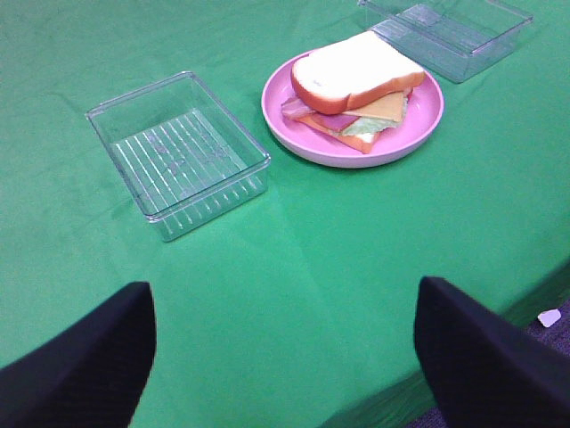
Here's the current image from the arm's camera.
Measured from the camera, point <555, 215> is 43 centimeters away.
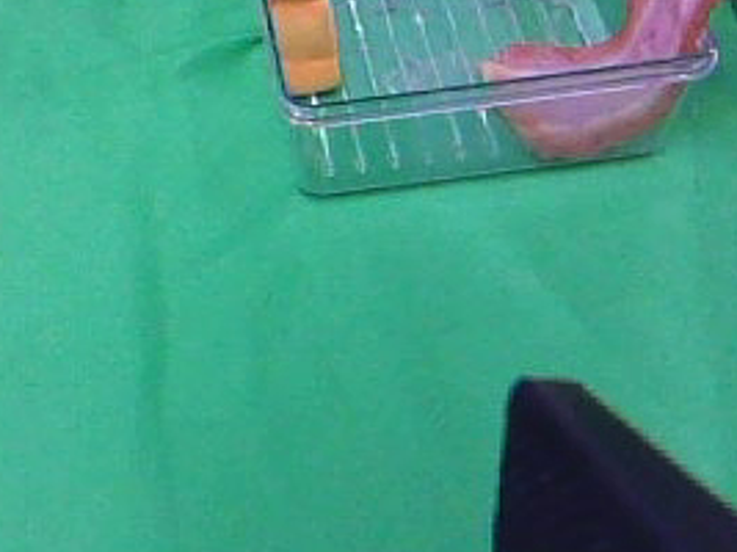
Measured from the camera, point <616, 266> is 44 centimeters away.
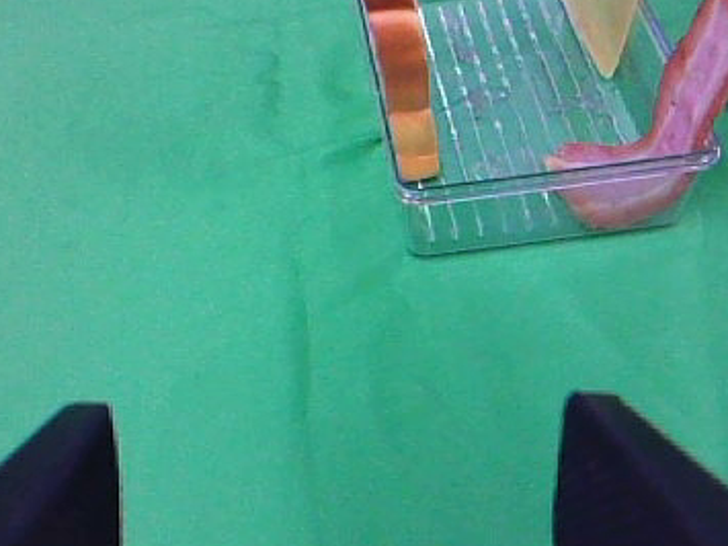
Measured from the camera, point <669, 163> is 41 centimeters away.
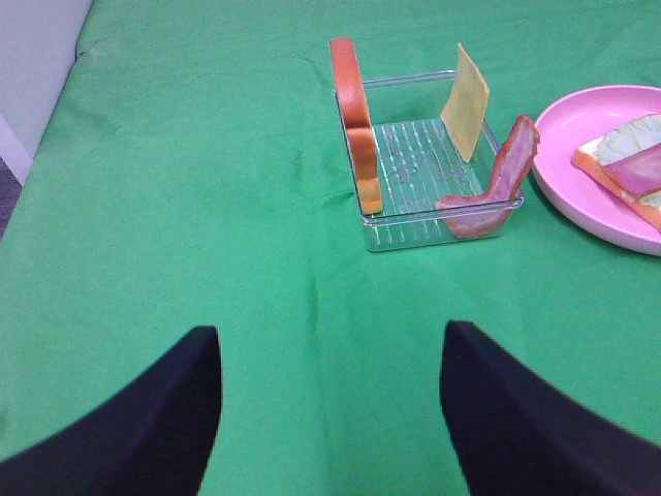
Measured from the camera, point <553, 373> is 37 centimeters away.
